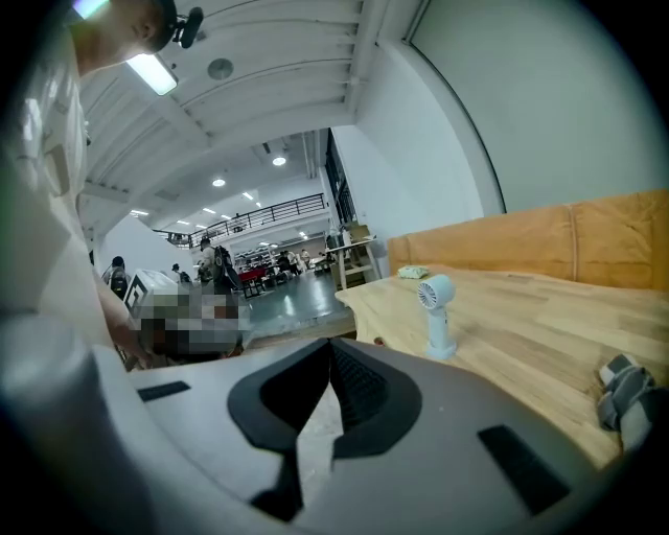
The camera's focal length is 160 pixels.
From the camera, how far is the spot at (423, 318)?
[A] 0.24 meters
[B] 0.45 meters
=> [B] 0.45 meters
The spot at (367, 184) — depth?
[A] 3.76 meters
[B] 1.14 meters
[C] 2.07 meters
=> [C] 2.07 meters
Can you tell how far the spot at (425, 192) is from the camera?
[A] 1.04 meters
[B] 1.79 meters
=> [A] 1.04 meters
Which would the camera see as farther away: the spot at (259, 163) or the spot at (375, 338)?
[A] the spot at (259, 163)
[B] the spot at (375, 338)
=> [A] the spot at (259, 163)
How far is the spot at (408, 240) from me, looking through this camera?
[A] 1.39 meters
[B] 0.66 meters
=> [A] 1.39 meters
